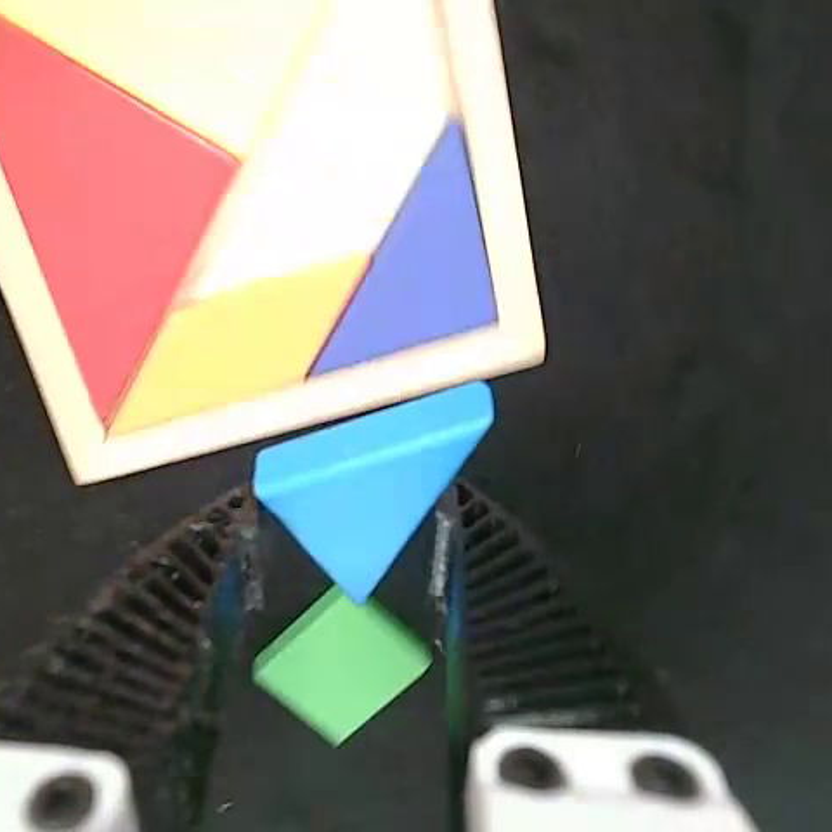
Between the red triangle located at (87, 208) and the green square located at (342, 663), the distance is 138 mm.
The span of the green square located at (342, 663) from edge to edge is 40 mm.
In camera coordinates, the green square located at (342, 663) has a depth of 223 mm.
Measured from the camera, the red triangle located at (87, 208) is 176 mm away.
